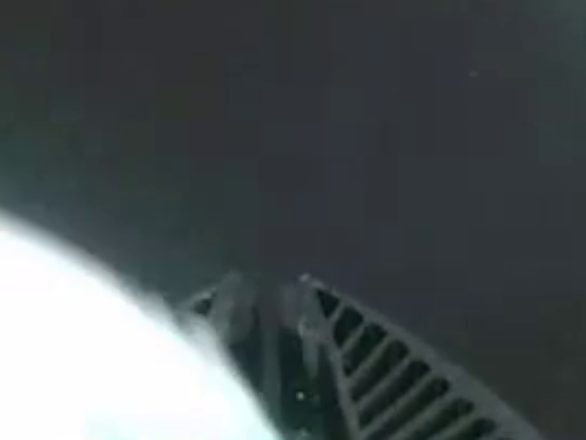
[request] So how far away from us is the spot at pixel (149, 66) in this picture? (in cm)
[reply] 29.2 centimeters
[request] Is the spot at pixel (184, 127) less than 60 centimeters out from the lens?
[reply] yep
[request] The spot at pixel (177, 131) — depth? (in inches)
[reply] 11.3 inches
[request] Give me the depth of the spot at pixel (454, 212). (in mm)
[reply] 310 millimeters
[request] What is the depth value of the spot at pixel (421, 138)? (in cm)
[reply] 31.7 centimeters
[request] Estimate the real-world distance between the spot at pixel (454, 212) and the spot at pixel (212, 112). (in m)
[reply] 0.082 meters
